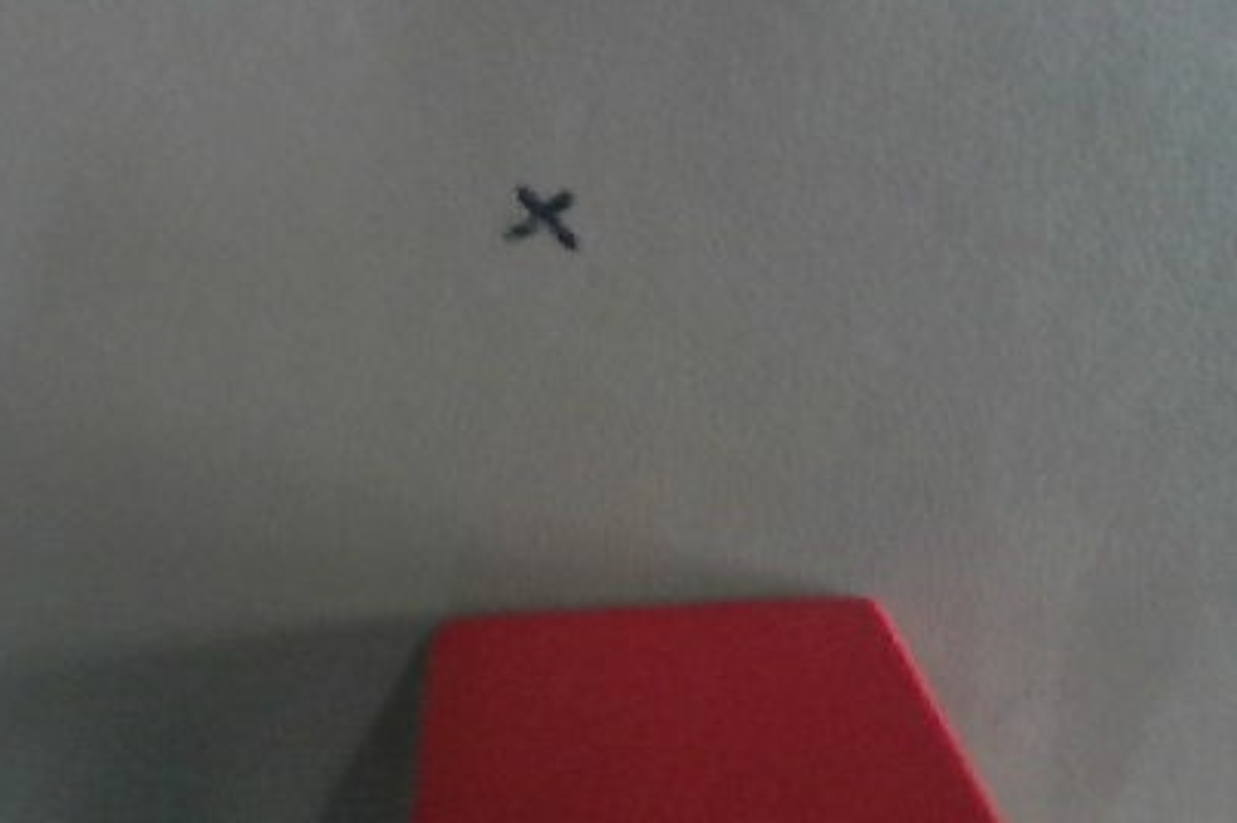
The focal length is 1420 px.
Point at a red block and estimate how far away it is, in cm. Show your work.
Location: (707, 775)
Opposite edges: (422, 772), (971, 772)
Span in pixels = 971 - 422 = 549 px
Actual span: about 4.8 cm
Depth = focal length * actual span / span in pixels = 1420 * 4.8 / 549 = 12.4 cm
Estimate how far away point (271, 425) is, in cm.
15.6
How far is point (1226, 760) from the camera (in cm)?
16.5
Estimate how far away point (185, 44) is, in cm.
14.8
